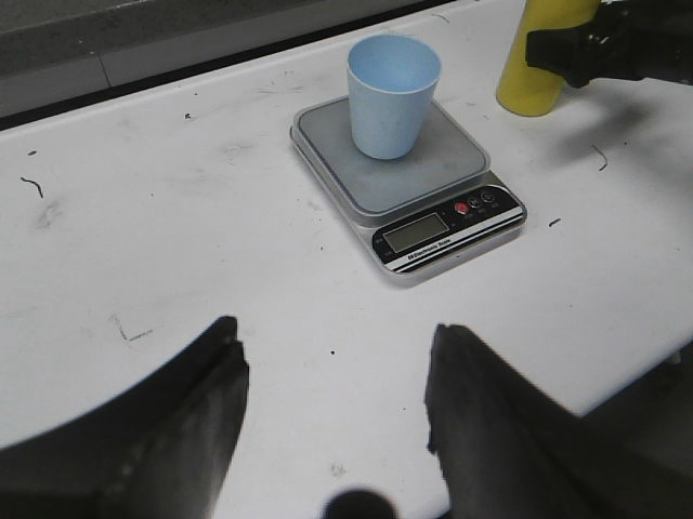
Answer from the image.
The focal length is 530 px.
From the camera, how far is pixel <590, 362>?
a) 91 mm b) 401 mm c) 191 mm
b
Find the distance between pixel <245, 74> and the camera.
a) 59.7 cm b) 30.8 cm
a
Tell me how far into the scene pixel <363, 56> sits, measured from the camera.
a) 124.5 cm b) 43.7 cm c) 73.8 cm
b
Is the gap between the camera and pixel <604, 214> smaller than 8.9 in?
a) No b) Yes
a
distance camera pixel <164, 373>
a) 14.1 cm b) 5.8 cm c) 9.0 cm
c
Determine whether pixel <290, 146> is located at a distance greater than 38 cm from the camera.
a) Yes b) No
a
